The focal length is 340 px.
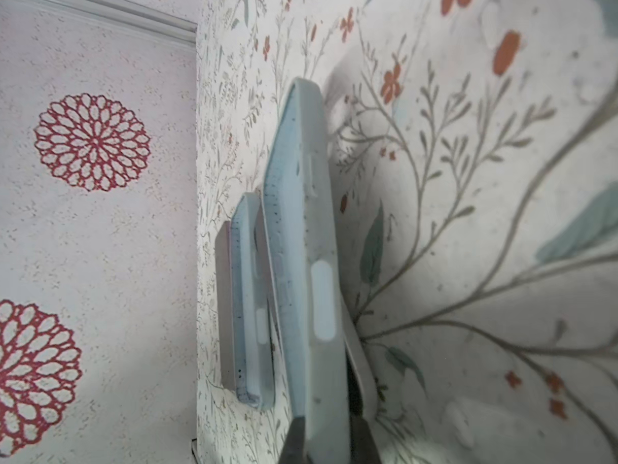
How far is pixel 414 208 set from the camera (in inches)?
4.37

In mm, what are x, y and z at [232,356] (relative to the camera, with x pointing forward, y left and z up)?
(307, 67, -104)

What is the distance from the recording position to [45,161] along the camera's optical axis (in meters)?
0.602

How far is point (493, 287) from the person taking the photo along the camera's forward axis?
8.4cm

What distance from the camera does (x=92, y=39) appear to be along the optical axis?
0.673 metres

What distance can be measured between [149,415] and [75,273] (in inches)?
9.95

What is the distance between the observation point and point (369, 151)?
136 mm

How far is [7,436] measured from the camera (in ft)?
1.677

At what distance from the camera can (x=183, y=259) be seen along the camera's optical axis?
2.159ft

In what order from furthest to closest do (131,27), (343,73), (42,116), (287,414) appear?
(131,27)
(42,116)
(287,414)
(343,73)

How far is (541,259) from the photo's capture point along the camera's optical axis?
73mm

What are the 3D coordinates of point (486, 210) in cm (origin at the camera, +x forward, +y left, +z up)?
(8.6, -4.7, 0.5)

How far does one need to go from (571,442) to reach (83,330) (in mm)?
667

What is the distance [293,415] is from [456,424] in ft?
0.233

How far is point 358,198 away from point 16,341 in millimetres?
629

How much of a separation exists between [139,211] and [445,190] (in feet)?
2.125

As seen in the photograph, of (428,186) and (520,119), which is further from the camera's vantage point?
(428,186)

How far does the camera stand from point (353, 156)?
0.486ft

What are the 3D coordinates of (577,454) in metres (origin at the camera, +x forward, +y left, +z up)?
(0.064, -0.055, -0.043)

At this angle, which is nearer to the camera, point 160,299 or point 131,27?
point 160,299

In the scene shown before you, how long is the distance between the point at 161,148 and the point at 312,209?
660 mm

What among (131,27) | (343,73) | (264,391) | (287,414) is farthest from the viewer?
(131,27)

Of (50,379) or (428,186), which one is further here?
(50,379)
